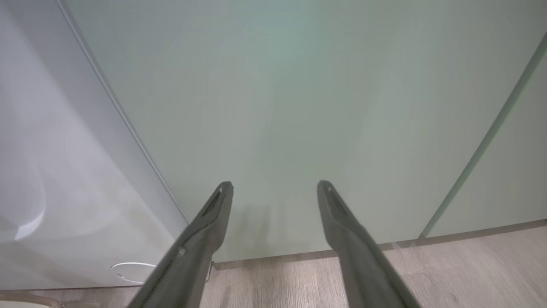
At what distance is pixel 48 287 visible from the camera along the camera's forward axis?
455 mm

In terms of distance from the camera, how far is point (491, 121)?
0.812ft

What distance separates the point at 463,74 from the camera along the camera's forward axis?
0.676 feet

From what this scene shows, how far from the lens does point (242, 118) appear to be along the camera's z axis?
218 mm

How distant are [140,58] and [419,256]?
63.7 centimetres

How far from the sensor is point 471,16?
171mm

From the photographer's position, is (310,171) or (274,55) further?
(310,171)

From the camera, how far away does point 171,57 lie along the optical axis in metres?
0.175

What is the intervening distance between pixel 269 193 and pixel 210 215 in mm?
217

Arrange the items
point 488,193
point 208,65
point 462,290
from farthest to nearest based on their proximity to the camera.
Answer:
point 462,290
point 488,193
point 208,65

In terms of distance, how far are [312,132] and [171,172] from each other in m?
0.179

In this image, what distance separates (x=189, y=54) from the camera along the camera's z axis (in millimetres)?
175

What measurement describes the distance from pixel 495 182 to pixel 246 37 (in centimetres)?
43.7

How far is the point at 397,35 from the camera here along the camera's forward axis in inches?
7.01

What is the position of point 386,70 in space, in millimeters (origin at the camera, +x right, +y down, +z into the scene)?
(108, -97, 198)

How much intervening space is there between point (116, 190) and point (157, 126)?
0.109 metres

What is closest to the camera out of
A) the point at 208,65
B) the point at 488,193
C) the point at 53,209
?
the point at 208,65

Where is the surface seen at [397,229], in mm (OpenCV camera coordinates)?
(237, 112, 398)

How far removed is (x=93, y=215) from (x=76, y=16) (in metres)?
0.244

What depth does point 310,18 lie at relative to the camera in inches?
6.50

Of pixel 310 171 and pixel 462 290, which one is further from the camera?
pixel 462 290

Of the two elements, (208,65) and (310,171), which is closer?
(208,65)

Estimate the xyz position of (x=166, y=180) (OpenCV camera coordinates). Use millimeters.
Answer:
(-138, 12, 267)
